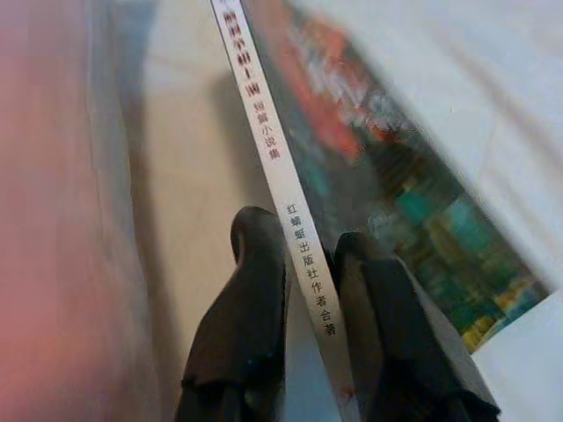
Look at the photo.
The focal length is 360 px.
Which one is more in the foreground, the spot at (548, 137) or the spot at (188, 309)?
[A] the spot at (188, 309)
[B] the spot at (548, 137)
A
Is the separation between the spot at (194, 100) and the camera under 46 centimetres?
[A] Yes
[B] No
A
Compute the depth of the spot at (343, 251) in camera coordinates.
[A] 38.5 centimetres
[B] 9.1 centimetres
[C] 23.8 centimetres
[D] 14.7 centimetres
B
